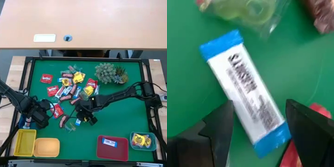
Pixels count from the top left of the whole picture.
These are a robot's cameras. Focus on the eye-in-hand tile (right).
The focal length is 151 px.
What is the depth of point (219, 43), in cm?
11.5
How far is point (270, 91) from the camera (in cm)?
12.4
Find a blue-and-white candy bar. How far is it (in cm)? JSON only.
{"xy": [245, 90], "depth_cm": 11.2}
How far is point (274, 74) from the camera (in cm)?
12.6
